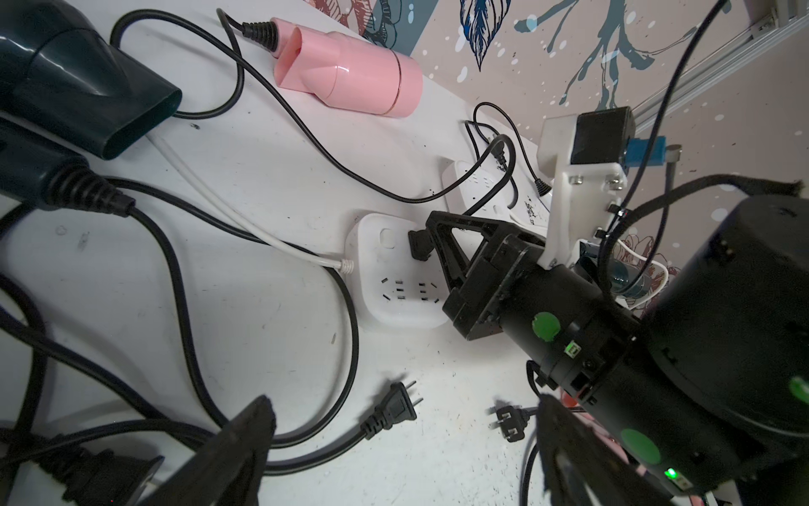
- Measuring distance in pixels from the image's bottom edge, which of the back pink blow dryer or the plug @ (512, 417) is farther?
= the back pink blow dryer
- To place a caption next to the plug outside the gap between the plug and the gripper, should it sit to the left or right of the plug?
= right
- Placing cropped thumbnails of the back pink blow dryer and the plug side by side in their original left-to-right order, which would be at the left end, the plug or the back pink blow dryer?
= the back pink blow dryer
